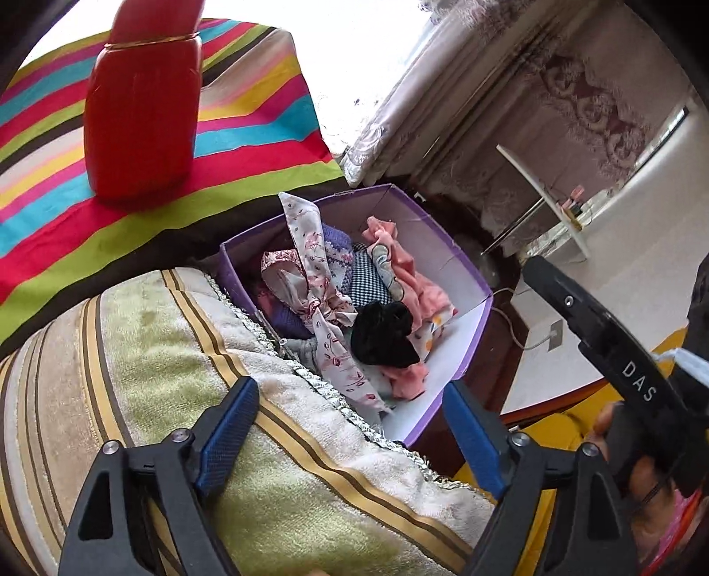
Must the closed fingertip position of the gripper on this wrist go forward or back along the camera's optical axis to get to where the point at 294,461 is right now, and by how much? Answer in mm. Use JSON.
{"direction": "back", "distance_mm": 35}

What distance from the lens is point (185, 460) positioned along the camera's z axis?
0.06 metres

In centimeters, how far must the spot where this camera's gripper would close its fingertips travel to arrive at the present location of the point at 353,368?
9.7

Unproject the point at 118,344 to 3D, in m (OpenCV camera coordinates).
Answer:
(-0.113, 0.019, 0.097)

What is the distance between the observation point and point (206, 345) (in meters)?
0.12

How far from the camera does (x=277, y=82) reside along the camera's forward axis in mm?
332

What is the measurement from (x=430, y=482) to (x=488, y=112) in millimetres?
1779

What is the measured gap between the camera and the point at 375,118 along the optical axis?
1.01m

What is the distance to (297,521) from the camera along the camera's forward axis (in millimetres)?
75

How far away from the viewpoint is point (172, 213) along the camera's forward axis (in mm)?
218

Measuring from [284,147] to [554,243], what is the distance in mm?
1822

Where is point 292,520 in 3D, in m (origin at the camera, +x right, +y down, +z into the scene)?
(-0.021, 0.078, 0.075)

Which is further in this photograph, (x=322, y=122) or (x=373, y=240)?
(x=322, y=122)

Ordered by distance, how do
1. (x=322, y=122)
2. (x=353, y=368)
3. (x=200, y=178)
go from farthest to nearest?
(x=322, y=122), (x=200, y=178), (x=353, y=368)

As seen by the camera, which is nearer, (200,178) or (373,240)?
(200,178)

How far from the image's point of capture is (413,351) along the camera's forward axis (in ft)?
0.93

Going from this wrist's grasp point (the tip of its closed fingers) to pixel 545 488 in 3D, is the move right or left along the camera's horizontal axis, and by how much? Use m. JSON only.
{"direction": "right", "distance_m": 0.059}

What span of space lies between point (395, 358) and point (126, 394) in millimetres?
245

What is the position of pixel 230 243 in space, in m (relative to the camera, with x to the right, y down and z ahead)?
(-0.106, -0.054, 0.224)

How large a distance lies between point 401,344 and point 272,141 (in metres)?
0.34

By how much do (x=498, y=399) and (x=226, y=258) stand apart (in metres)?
1.32

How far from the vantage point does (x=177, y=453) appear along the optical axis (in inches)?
2.37

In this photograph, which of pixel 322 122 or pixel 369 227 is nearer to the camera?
pixel 369 227

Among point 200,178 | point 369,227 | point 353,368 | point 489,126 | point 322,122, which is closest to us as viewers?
point 353,368

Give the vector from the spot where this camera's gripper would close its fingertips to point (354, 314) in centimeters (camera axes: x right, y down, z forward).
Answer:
(0.5, -2.6, 12.0)

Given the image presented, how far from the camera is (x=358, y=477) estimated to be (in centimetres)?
9.6

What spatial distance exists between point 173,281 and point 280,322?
11.4 centimetres
